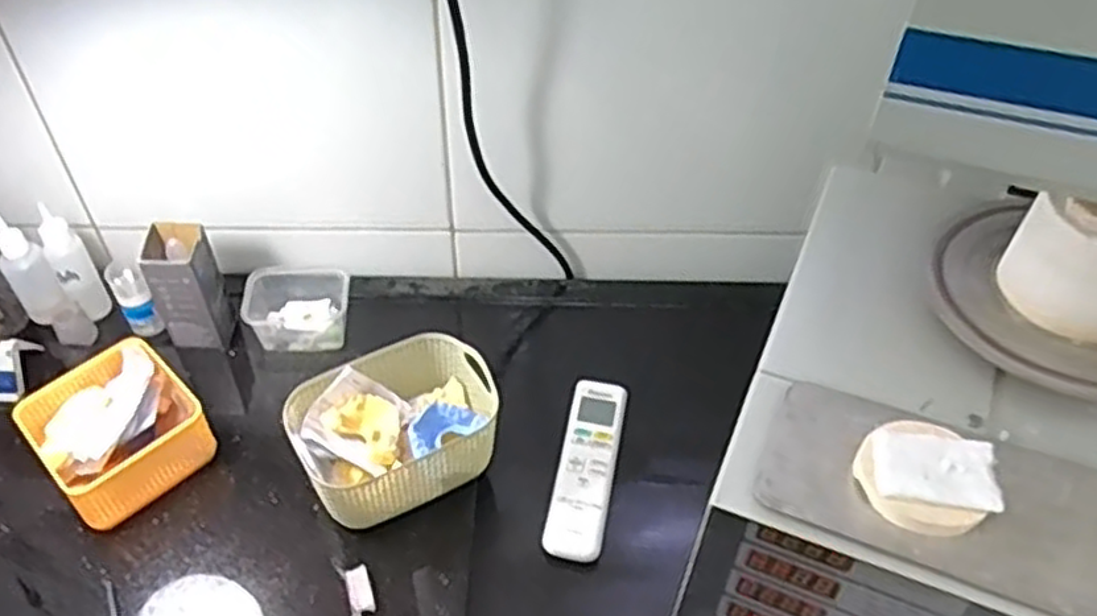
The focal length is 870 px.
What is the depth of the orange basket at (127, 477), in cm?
79.8
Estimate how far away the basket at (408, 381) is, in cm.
76.0
